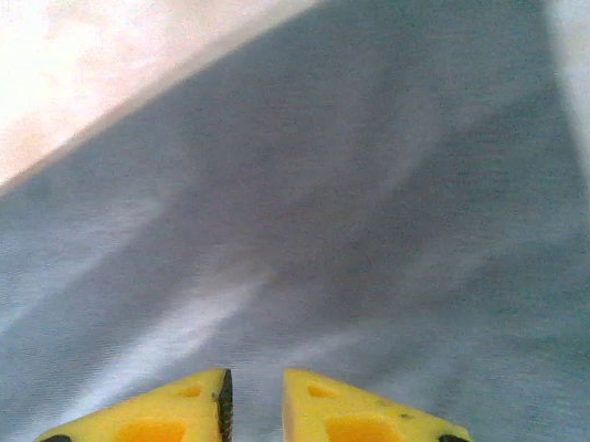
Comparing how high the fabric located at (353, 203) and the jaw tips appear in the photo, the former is higher.
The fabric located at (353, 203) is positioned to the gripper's right.
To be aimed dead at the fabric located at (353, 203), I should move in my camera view up.
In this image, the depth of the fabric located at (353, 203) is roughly 4.2 inches.
